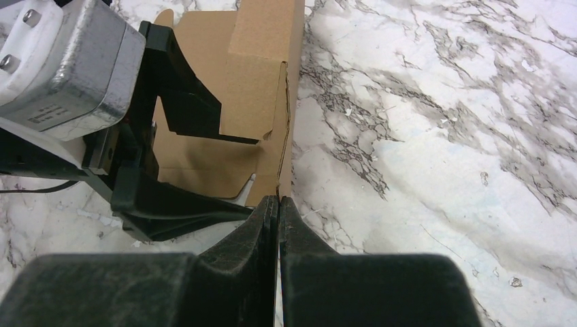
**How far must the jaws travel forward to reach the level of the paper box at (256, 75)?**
50 millimeters

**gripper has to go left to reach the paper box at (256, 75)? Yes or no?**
yes

